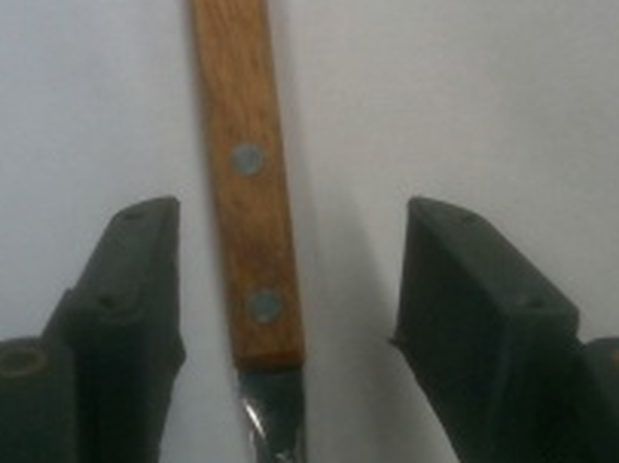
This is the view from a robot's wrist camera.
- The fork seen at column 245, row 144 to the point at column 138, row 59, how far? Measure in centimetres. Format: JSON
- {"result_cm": 3.4}
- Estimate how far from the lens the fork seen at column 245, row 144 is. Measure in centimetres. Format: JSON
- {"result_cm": 12.4}
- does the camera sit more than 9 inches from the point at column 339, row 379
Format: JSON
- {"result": false}
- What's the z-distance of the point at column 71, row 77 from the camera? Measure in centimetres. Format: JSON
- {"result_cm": 13.5}
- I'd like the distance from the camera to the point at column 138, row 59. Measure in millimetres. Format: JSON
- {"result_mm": 136}
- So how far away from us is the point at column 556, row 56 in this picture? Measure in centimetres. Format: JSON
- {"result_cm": 13.8}
